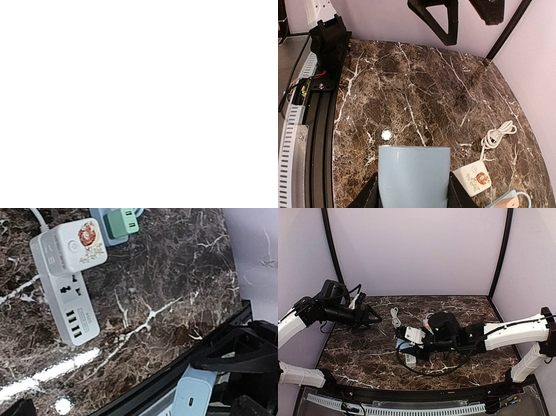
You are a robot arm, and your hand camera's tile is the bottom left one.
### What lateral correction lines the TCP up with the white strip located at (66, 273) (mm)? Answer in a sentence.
Laterally, the white strip located at (66, 273) lies away from the gripper tips by 78 mm left.

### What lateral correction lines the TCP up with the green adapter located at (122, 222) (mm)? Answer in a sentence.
Laterally, the green adapter located at (122, 222) lies away from the gripper tips by 16 mm left.

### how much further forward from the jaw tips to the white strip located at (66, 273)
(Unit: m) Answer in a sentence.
Ignoring sideways offset, the white strip located at (66, 273) is ahead of the fingertips along the gripper's pointing direction by 0.204 m.

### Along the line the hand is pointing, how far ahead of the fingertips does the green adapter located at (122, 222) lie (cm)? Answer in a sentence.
Counting only the direction the gripper points, the green adapter located at (122, 222) is ahead of the jaw tips by 29.9 cm.

